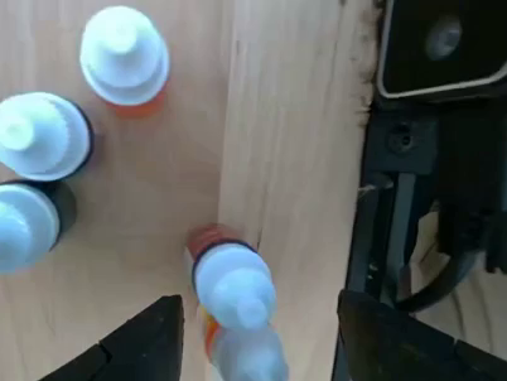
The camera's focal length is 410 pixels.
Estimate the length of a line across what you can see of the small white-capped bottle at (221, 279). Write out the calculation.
True size: about 1.8 cm
Endpoints: (194, 288), (266, 266)
Size in the image = sqrt((266 - 194)^2 + (288 - 266)^2) = 75 px
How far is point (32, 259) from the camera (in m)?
0.08
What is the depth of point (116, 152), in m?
0.11
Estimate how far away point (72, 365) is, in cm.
6.7
